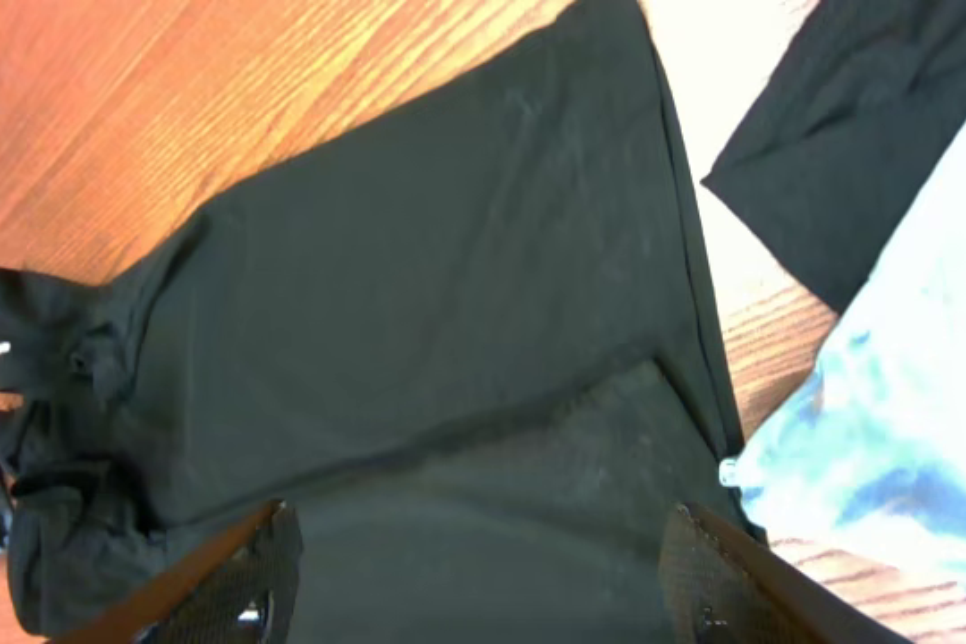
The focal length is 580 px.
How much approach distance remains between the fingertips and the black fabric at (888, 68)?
~145 millimeters
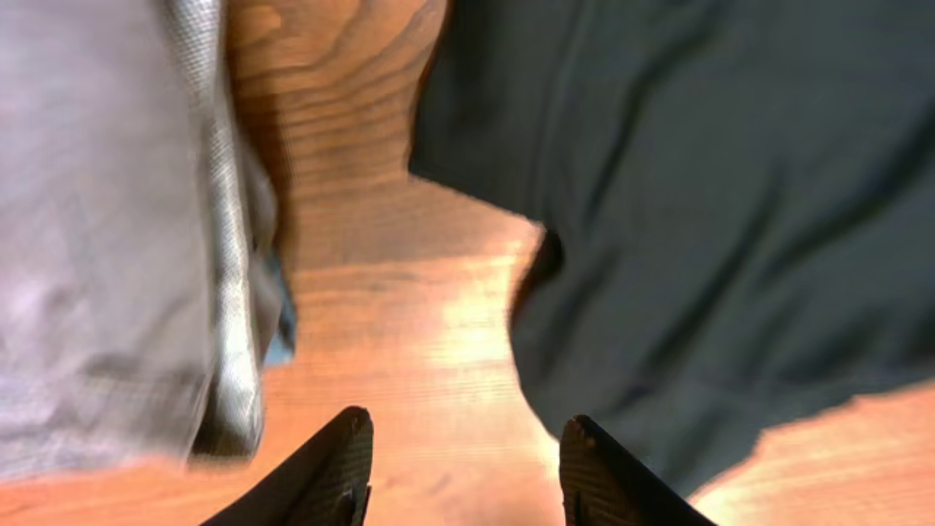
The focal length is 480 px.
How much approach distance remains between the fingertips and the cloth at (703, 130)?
~158 millimeters
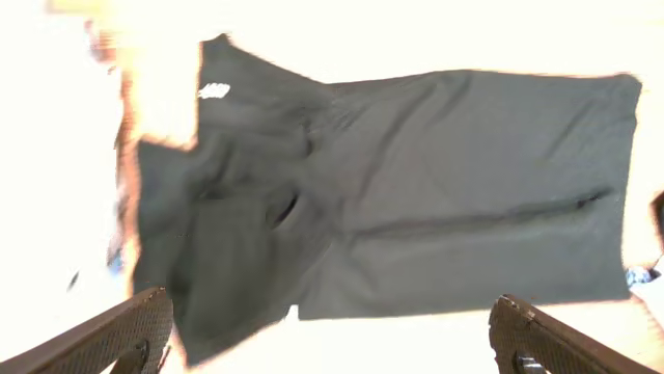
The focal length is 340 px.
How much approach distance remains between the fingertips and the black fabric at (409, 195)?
~292 millimeters
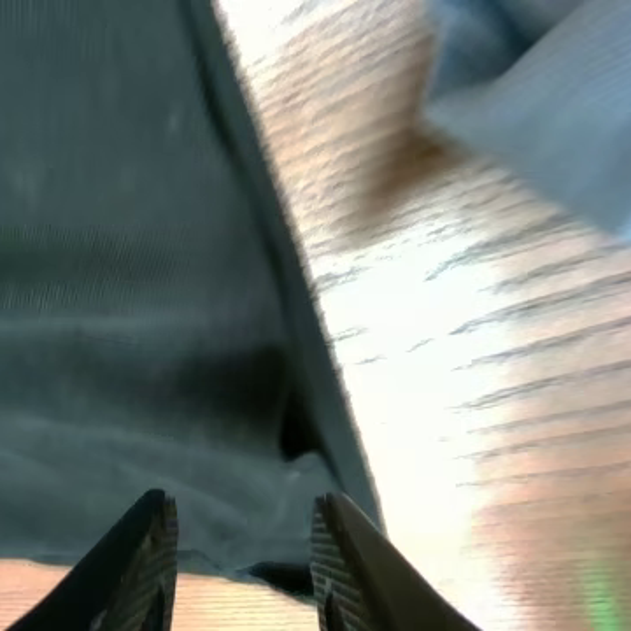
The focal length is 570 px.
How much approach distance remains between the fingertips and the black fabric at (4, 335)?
~66 millimeters
